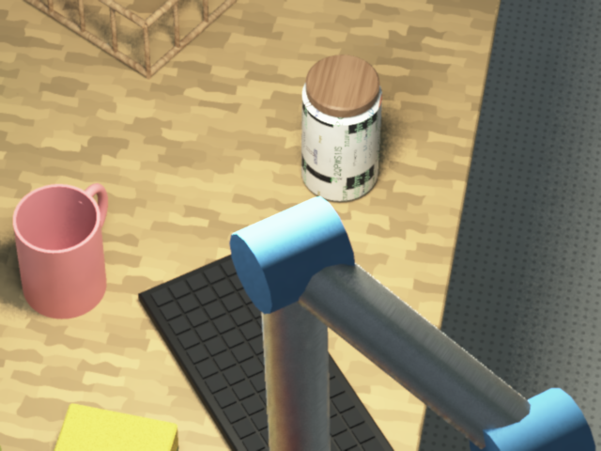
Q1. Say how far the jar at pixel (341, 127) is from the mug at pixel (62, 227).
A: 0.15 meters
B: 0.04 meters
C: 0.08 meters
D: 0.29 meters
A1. D

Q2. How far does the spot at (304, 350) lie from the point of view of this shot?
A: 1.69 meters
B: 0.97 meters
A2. A

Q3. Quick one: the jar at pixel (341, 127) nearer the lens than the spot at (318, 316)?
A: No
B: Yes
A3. A

